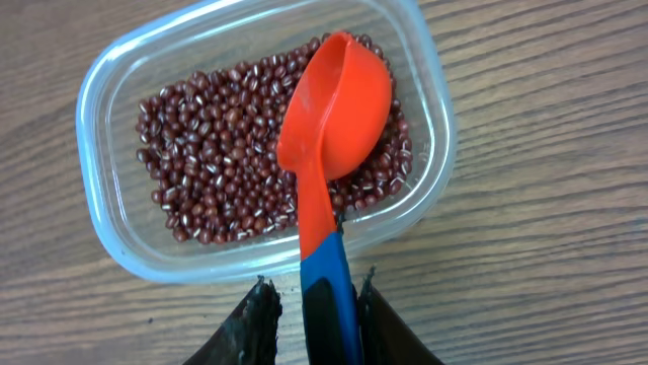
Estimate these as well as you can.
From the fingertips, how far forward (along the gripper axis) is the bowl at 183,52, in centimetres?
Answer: ~10.0 cm.
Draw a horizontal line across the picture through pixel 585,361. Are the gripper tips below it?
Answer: No.
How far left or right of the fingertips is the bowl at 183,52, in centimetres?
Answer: 6.8 cm to the left.
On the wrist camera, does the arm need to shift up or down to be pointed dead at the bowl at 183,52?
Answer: Up.
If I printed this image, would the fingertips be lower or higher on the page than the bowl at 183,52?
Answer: Lower.
